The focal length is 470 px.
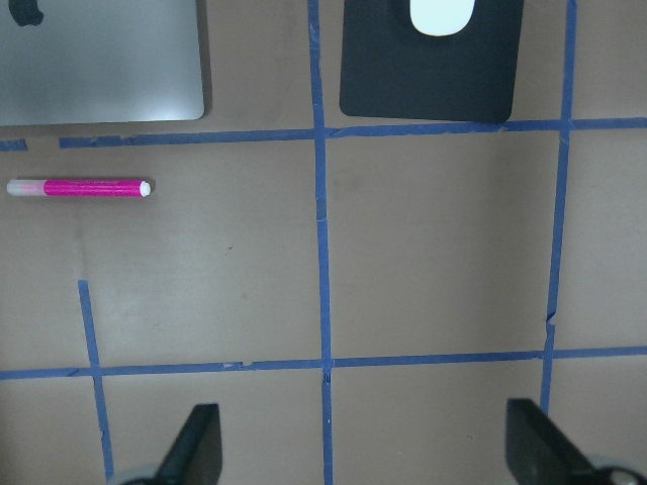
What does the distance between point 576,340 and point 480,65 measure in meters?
0.303

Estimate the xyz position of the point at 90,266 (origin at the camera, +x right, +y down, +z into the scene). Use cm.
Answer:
(-23.8, 2.4, 47.7)

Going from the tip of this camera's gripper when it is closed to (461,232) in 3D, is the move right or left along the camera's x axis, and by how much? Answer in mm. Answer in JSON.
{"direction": "right", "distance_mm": 125}

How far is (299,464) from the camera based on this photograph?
526 mm

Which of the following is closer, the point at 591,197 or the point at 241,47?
the point at 241,47

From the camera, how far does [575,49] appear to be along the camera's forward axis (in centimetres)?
44.1

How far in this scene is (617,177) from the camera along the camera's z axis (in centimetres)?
46.5

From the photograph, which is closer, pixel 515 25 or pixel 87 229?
pixel 515 25

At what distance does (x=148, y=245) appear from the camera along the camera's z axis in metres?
0.473

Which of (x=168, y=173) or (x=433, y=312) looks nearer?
(x=168, y=173)

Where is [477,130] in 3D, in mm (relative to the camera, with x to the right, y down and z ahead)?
(147, -108, 455)

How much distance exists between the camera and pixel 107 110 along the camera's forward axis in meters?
0.439

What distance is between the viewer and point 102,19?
422 mm

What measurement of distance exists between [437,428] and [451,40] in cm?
40.3

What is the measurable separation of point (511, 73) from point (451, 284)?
8.37 inches

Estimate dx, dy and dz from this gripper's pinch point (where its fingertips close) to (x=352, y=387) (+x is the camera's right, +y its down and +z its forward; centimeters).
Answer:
(1.7, 9.9, 34.8)

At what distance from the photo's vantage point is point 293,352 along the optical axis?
0.498 m

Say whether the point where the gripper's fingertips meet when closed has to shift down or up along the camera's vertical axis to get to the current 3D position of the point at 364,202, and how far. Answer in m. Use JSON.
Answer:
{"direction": "up", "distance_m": 0.097}

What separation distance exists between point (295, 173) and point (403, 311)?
181mm

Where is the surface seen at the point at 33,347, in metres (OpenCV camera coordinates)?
(-0.307, 0.110, 0.493)

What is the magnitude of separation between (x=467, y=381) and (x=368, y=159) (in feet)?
0.861

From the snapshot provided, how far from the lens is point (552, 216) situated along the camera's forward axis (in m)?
0.473

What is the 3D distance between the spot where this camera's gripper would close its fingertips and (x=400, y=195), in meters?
0.330

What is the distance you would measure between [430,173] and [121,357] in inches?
14.64

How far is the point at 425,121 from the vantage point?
0.452m
